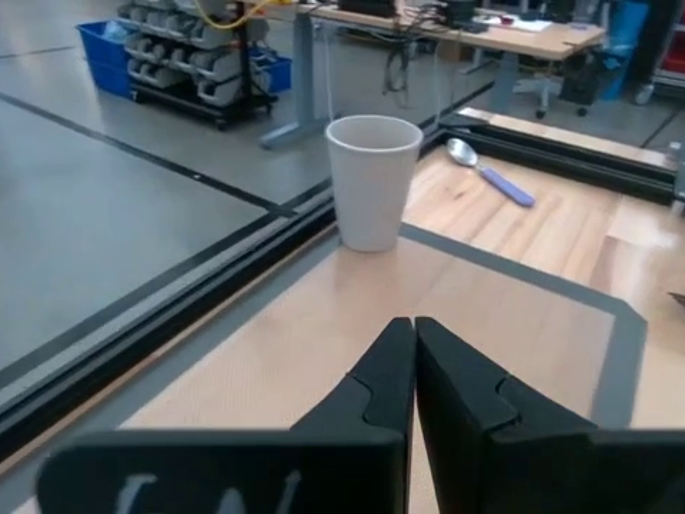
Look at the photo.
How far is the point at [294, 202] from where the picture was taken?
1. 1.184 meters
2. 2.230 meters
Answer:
2.
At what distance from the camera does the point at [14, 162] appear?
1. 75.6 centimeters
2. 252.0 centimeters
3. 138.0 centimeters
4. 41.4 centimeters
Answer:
2.
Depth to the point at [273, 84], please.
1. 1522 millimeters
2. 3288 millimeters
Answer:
2.
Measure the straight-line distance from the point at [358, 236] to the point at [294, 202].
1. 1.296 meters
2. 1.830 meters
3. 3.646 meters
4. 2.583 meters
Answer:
2.
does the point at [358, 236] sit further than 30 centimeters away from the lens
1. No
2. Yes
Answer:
2.
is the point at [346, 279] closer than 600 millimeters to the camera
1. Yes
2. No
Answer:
1.
